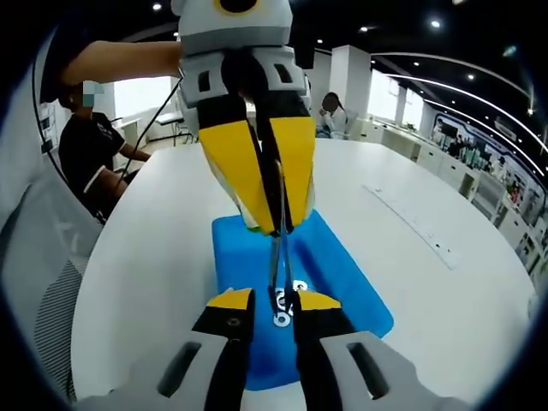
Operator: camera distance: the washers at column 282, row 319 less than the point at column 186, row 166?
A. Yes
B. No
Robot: A.
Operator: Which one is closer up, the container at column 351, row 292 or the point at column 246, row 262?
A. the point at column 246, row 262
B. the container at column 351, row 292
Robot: B.
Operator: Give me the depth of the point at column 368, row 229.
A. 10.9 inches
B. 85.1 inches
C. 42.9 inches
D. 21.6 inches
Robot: A.
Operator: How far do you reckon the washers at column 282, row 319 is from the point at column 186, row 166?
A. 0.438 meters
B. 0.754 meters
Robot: A.
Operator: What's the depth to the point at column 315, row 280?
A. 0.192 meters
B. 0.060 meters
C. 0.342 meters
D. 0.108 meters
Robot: A.
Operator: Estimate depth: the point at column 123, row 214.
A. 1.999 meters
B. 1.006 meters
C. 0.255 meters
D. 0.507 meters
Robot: C.
